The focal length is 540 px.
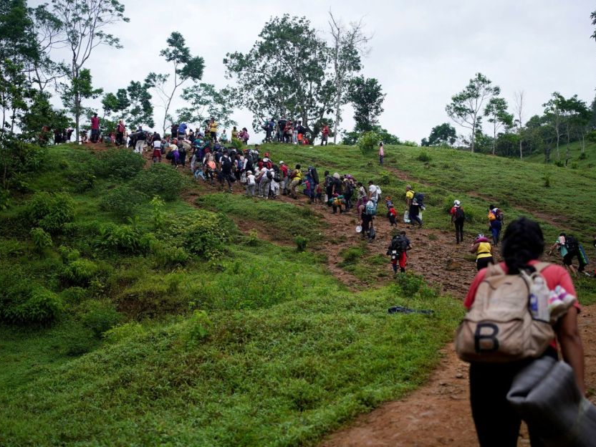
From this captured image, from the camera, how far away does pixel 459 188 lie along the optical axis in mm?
26072

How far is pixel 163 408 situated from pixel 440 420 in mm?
3556

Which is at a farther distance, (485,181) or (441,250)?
(485,181)

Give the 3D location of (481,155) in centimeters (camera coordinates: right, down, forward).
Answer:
(1226, -457, 3628)

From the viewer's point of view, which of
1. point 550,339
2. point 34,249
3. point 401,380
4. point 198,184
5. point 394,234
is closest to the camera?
point 550,339

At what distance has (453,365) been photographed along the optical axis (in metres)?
7.41

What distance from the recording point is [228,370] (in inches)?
308

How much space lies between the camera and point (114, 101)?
101 feet

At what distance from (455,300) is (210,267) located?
664cm

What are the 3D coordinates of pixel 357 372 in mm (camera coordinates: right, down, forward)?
(790, 1994, 7264)

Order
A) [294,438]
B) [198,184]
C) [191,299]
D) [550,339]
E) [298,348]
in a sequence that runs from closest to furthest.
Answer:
[550,339]
[294,438]
[298,348]
[191,299]
[198,184]

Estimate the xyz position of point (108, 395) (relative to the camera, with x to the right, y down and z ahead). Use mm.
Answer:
(-2696, 2452, 7754)

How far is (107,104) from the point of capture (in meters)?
34.8

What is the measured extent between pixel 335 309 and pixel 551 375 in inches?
305

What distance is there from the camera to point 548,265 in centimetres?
331

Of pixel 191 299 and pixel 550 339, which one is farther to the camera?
pixel 191 299

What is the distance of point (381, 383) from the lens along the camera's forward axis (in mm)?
6915

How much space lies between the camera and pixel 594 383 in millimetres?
6619

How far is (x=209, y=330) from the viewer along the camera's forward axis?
9325mm

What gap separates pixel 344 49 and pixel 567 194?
23.4 m

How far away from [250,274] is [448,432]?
836 centimetres

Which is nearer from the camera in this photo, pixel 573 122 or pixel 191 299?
pixel 191 299

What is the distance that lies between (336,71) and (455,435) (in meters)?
40.1
